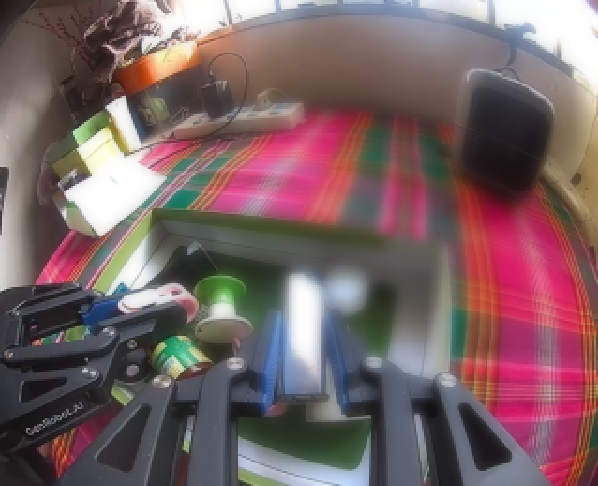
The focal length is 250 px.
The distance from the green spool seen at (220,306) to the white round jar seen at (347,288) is 0.074m.
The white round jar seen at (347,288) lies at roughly 0.139m from the camera.
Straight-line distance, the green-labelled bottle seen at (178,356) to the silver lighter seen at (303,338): 0.068m.
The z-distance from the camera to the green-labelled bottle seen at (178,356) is 0.108m.
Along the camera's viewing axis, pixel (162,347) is 0.111m out.
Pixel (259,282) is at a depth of 0.172m.
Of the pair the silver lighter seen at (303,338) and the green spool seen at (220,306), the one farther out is the green spool.
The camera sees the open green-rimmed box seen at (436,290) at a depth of 0.130m.
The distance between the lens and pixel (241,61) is 0.456m.
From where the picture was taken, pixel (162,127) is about 0.504m away.
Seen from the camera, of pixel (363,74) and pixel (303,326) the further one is pixel (363,74).
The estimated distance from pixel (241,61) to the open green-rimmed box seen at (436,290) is 0.609m.
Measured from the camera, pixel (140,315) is 0.101m away.
